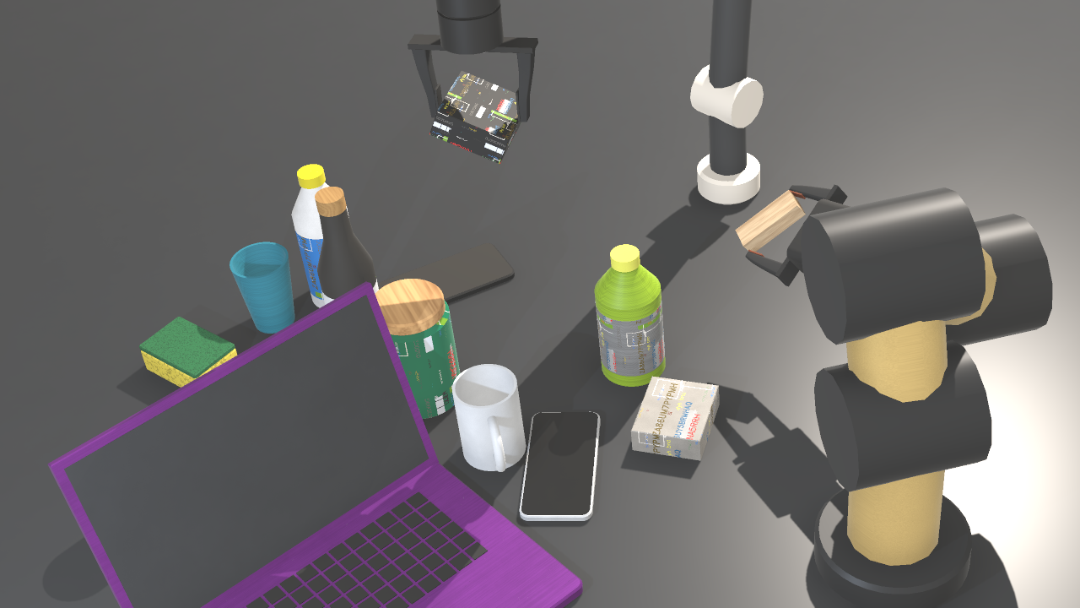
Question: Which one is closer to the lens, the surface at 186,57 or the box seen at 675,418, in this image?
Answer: The box seen at 675,418

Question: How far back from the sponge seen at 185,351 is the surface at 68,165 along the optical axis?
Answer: 0.39m

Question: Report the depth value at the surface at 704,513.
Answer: 1.52m

